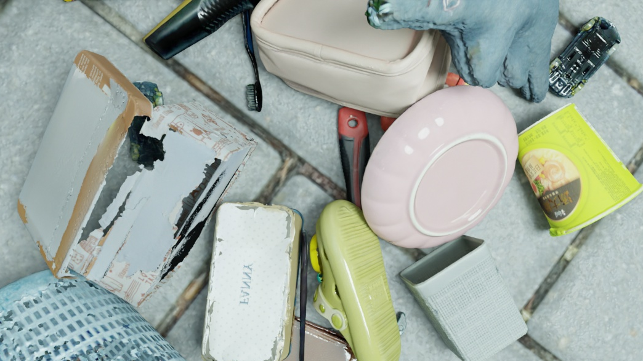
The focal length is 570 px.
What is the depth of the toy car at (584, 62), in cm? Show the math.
Opposite edges: (611, 23), (551, 92)
Physical span ≈ 10.9 cm
Span in the image = √((611 - 551)² + (92 - 23)²) = 91 px
Distance = focal length × physical span / span in the image = 570 × 10.9 / 91 = 68.3 cm
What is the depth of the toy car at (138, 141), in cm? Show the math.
Opposite edges: (144, 80), (147, 168)
Physical span ≈ 9.3 cm
Span in the image = √((147 - 144)² + (168 - 80)²) = 88 px
Distance = focal length × physical span / span in the image = 570 × 9.3 / 88 = 60.2 cm
